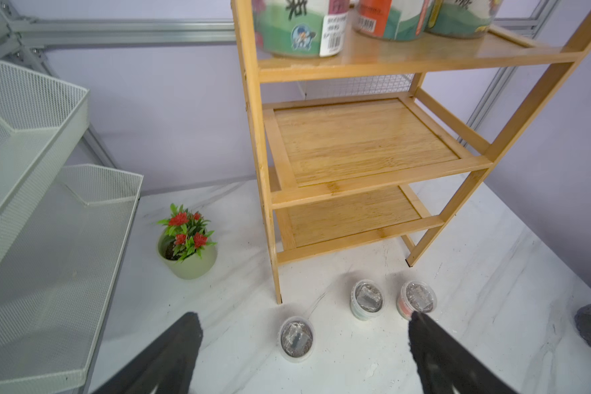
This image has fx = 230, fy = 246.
Query: What side-to-side motion aligns the claw with the white barcode sticker at x=334, y=35?
Result: 2.0cm to the right
Query: In the picture from the camera on the wrist, what's the up/down difference between the white barcode sticker at x=334, y=35 and the gripper's direction line?
Result: 11.4cm up
Query: What is the distance between the camera and the white barcode sticker at x=334, y=35?
Result: 17.4cm
